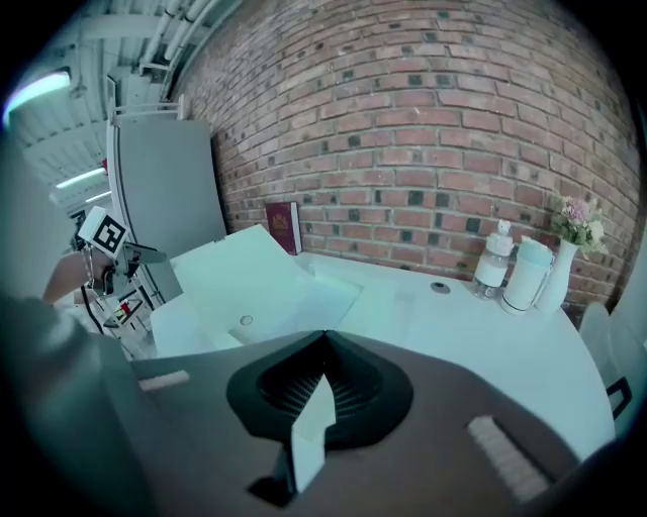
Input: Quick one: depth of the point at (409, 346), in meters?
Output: 0.235 m
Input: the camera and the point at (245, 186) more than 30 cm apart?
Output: yep
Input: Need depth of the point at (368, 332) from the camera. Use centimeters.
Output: 27.8 cm
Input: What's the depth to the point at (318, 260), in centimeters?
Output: 59.6 cm
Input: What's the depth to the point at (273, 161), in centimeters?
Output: 55.9 cm
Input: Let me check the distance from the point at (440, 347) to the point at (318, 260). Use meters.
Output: 0.473 m
